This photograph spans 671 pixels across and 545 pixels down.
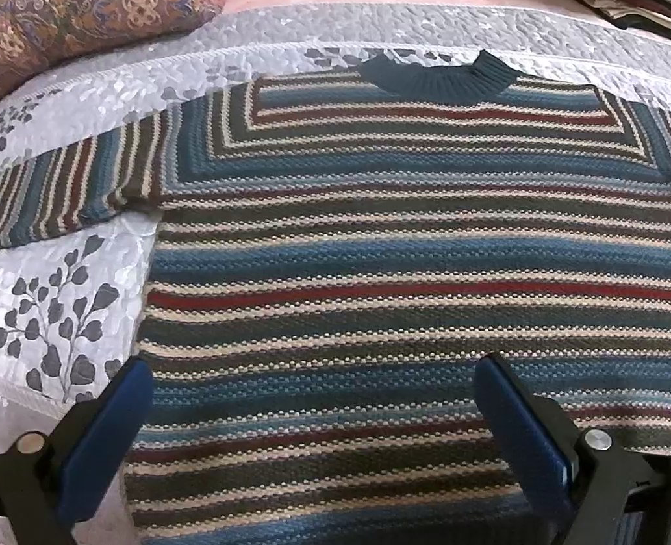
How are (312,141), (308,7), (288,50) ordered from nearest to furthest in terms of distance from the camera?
(312,141) → (288,50) → (308,7)

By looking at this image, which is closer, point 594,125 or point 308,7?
point 594,125

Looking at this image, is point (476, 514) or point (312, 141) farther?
point (312, 141)

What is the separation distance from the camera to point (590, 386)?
0.238 meters

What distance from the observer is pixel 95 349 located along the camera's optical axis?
0.932ft

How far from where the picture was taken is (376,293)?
11.34 inches

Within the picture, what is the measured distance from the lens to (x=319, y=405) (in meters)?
0.253

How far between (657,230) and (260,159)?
390mm

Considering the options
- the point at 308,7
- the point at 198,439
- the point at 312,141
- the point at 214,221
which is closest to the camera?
the point at 198,439

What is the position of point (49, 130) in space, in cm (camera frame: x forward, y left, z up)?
(44.0, 41.1, 19.8)

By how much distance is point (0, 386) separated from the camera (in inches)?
10.66

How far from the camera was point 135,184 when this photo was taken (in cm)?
32.9

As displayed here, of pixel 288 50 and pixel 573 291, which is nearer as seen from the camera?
pixel 573 291

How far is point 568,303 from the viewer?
0.888 feet

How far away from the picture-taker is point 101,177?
370mm

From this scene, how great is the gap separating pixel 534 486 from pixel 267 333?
223mm

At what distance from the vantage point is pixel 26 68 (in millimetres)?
503

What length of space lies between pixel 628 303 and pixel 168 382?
0.364 m

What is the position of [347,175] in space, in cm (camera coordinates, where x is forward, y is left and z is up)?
(34.5, -1.1, 8.5)

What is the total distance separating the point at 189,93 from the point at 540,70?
18.03 inches

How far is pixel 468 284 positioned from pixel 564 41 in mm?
462

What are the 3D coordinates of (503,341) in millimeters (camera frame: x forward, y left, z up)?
(263, -118, -50)

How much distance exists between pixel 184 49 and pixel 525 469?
2.050 ft
